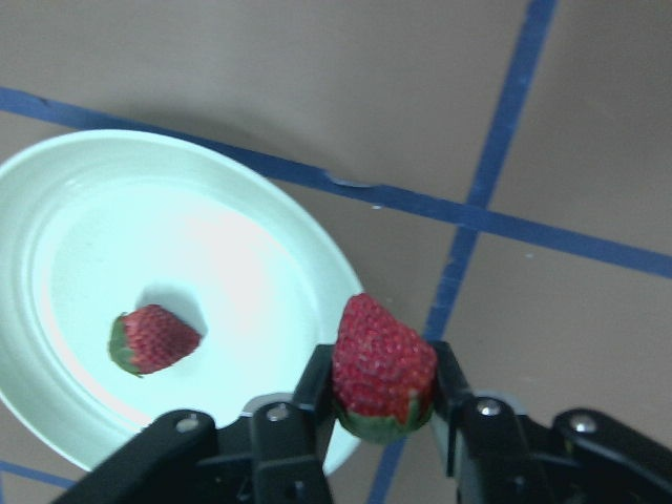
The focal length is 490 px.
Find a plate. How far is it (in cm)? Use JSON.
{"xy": [120, 221], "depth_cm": 21.8}
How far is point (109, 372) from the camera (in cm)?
25.2
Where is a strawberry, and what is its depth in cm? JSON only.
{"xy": [383, 366], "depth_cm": 12.0}
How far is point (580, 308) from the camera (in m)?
0.217
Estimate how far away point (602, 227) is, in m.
0.203
